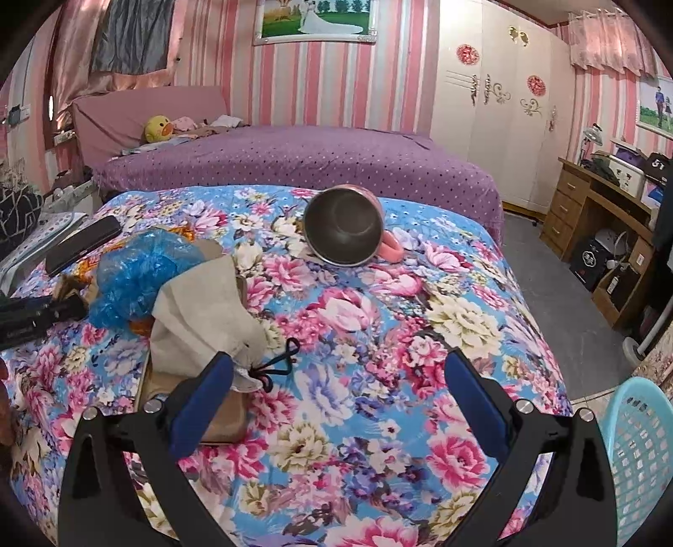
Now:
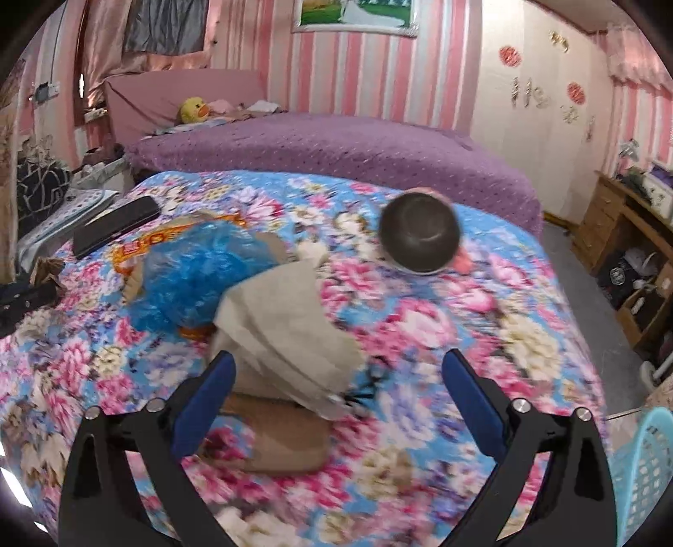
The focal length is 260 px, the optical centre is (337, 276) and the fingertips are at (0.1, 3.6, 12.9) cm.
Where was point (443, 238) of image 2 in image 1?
[370, 230]
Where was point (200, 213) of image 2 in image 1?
[155, 228]
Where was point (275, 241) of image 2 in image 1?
[212, 246]
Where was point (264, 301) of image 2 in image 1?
[189, 293]
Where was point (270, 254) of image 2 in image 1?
[200, 254]
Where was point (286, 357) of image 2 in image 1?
[205, 339]
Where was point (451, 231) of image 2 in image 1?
[376, 222]
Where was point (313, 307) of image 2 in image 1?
[231, 296]
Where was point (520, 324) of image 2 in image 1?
[451, 304]
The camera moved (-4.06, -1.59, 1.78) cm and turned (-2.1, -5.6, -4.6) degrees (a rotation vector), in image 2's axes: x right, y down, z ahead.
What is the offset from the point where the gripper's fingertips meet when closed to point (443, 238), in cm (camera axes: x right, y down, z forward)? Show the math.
In image 1: (370, 230)
Lens distortion: too large to triangulate
Depth ≈ 24.0 cm
Right of the camera ≈ 10.5 cm
Down from the camera ≈ -3.8 cm
From the fingertips = (right, down, depth) − fingertips = (10.5, -3.8, 24.0) − (0.1, 3.6, 12.9) = (10.4, -7.4, 11.1) cm
If I closed now, would that point be between the fingertips? no
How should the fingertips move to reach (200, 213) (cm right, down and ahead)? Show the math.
In image 1: (155, 228)
Lens distortion: too large to triangulate
Depth ≈ 29.3 cm
Right of the camera ≈ -17.4 cm
Down from the camera ≈ -8.0 cm
From the fingertips = (right, down, depth) − fingertips = (-17.4, -8.0, 29.3) − (0.1, 3.6, 12.9) = (-17.5, -11.6, 16.4) cm
If I closed now, would that point be between the fingertips? no
